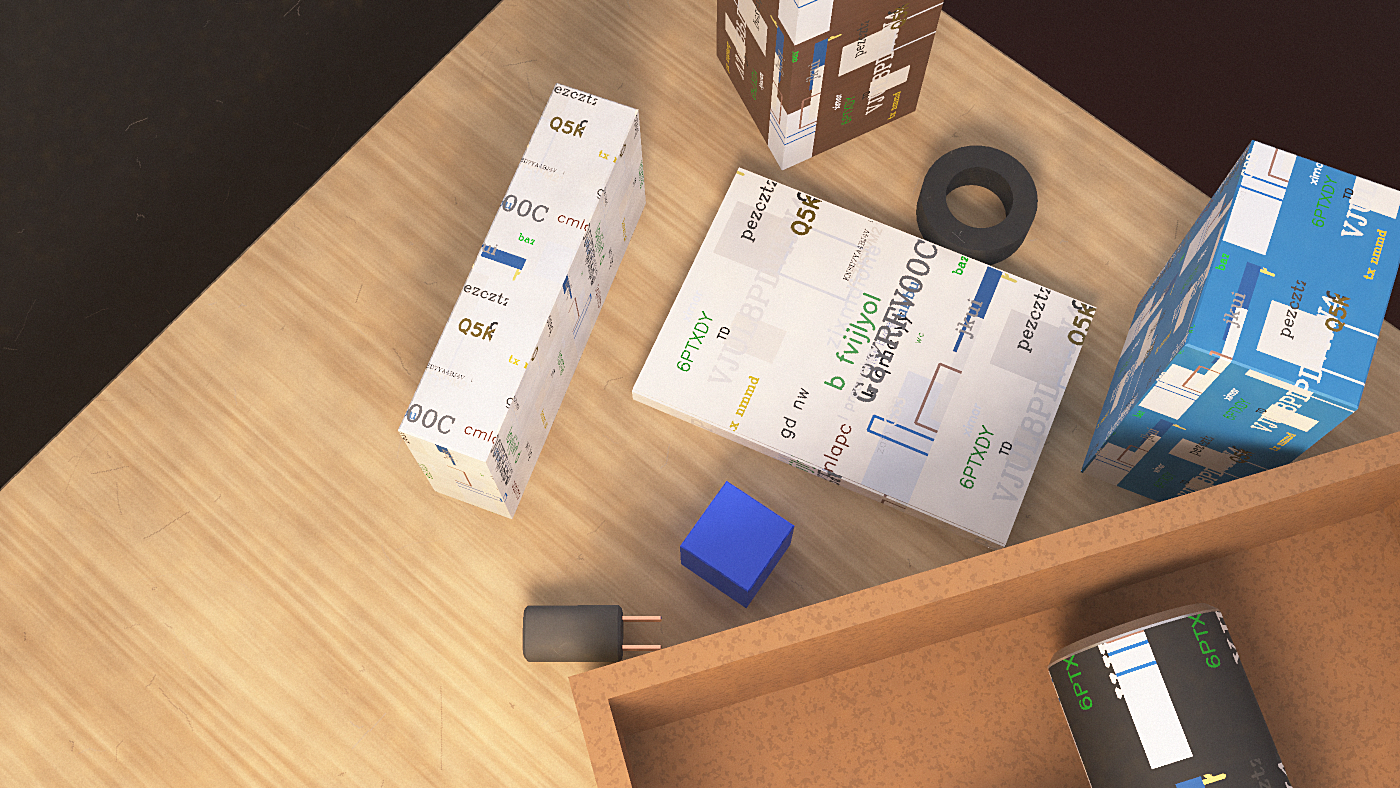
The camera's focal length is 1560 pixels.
The vector from the spot at 851,432 to the book @ 867,357 has a length of 0.037 meters.
In this image, the depth of the book @ 867,357 is roughly 0.718 meters.
Taking depth into account, the cube @ 736,544 and the spot at 44,159 are 0.413 meters apart.
Between the spot at 1247,750 and the spot at 719,349, the one lying at greater depth is the spot at 719,349.
Given the spot at 987,583 and the cube @ 736,544, the farther one from the lens is the cube @ 736,544.
Out of the spot at 1130,533 and the spot at 851,432, closest to the camera is the spot at 1130,533.
The distance separating the box @ 529,303 and the spot at 719,349 is roughly 0.113 meters.
